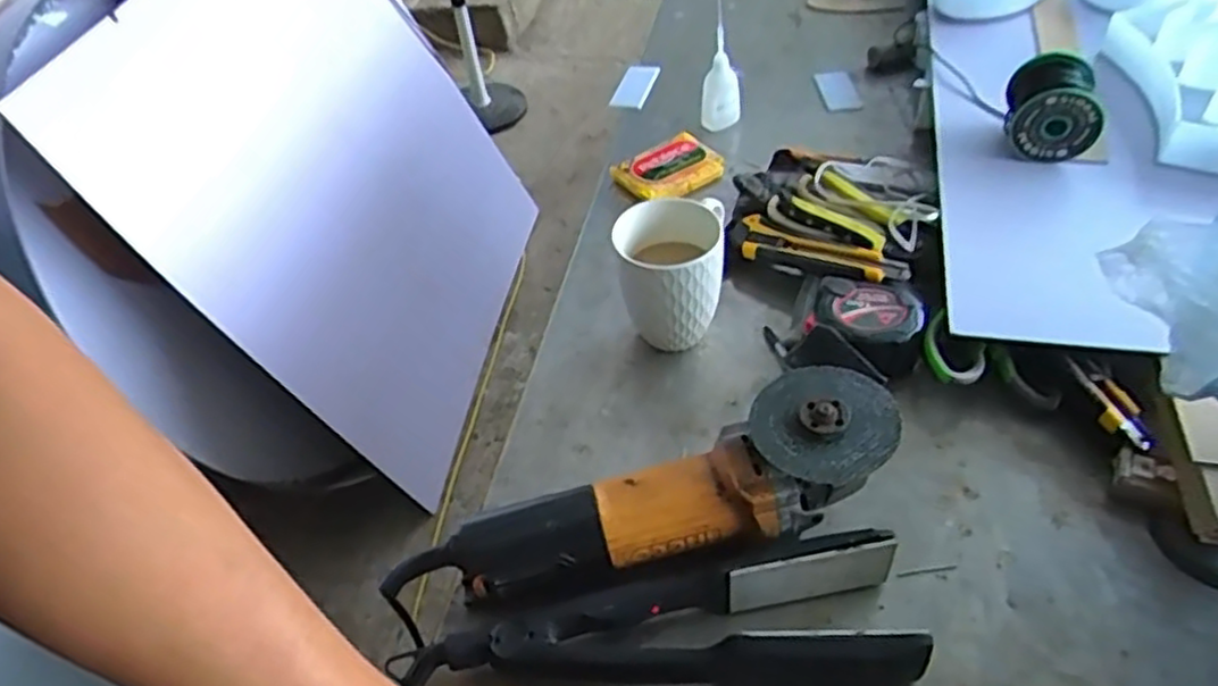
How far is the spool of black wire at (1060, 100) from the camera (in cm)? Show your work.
Edge pixels: (1054, 51), (1054, 162)
Actual size ≈ 9.9 cm
Size in the image = 162 - 51 = 111 px
Focal length ≈ 800 px
Distance = focal length · actual size / size in the image = 800 · 9.9 / 111 = 71.4 cm
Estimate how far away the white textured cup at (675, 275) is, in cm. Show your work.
Edge pixels: (667, 197), (667, 352)
Actual size ≈ 12.5 cm
Size in the image = 352 - 197 = 155 px
Distance = focal length · actual size / size in the image = 800 · 12.5 / 155 = 64.5 cm
